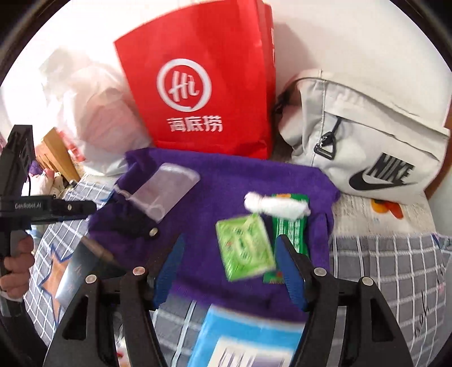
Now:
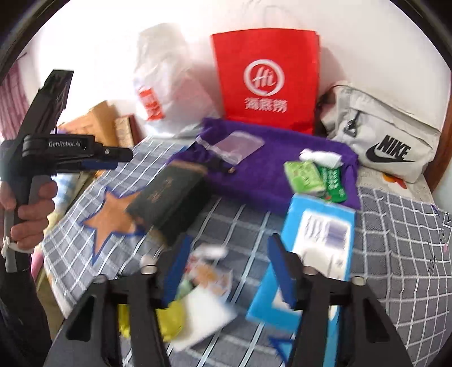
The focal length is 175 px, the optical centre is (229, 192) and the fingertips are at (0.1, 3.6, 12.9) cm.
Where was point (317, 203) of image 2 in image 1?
[241, 325]
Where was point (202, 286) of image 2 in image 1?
out of view
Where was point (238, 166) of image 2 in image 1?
[162, 224]
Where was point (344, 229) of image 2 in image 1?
[279, 361]
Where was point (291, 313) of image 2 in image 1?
out of view
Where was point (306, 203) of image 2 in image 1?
[224, 326]
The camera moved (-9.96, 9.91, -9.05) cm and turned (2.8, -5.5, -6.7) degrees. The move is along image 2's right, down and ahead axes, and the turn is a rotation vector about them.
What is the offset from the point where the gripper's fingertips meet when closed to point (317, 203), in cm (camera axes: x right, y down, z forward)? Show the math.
Same point in image 1: (241, 325)
Lens distortion: too large to triangulate
Depth ≈ 19.2 cm
Right of the camera ≈ 10.6 cm
Down from the camera ≈ 1.4 cm
Offset = (right, down, depth) - fingertips = (10.6, 1.4, 19.2) - (0.1, 3.6, 12.9) = (10.5, -2.2, 6.3) cm
Between the fingers? no
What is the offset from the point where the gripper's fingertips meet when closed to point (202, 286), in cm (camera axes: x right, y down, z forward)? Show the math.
Same point in image 1: out of view, so can't triangulate
Depth ≈ 16.0 cm
Right of the camera ≈ -2.8 cm
Down from the camera ≈ 9.8 cm
Offset = (right, down, depth) - fingertips = (-2.8, 9.8, 16.0) - (0.1, 3.6, 12.9) = (-2.9, 6.2, 3.1) cm
Between the fingers? no
